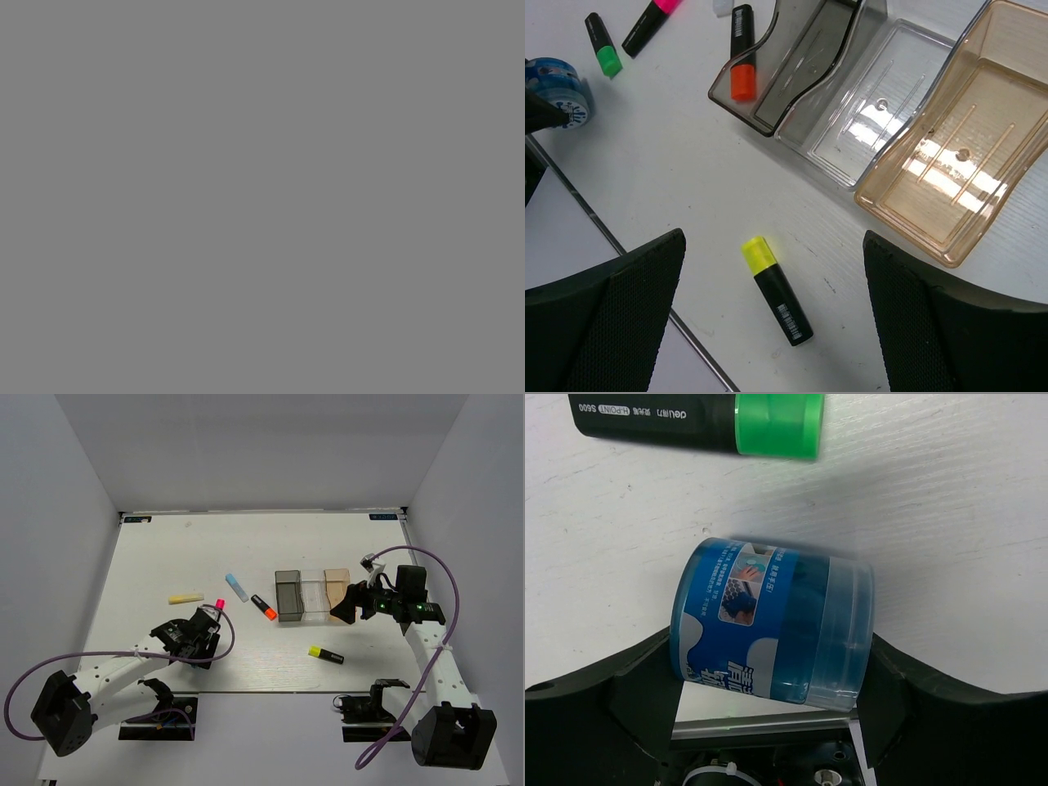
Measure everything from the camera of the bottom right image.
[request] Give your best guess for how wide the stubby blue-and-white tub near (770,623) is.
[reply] roughly 6.9 cm
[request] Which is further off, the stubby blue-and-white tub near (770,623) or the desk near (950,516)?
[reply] The desk is the more distant one.
